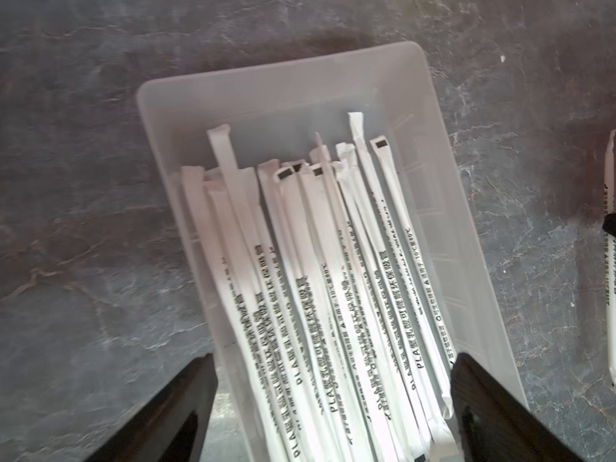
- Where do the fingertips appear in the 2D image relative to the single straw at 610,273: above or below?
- below
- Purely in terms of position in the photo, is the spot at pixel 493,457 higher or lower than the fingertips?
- lower
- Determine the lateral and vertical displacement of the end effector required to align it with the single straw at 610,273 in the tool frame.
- right by 31.1 centimetres, down by 11.2 centimetres
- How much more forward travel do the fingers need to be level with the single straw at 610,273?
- 18.5 centimetres
